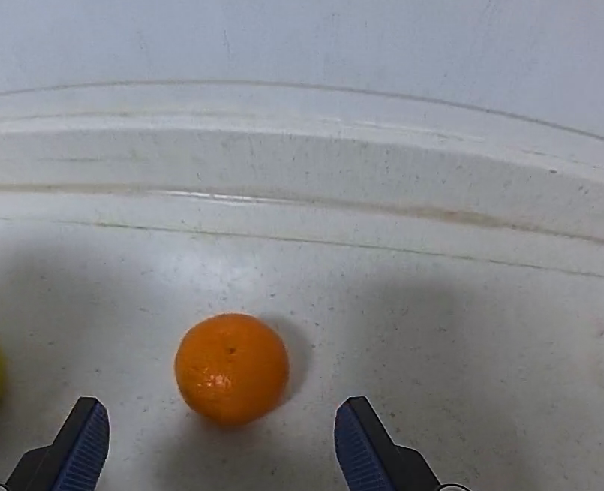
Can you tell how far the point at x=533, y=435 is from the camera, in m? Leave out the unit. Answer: 0.166
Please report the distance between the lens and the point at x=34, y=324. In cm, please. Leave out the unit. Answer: 18.5
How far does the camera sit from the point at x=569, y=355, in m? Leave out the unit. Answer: 0.195
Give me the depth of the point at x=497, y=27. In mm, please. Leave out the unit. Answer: 188
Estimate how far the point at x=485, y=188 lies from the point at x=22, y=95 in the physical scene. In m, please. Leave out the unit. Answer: 0.264
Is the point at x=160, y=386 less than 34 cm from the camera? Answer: Yes
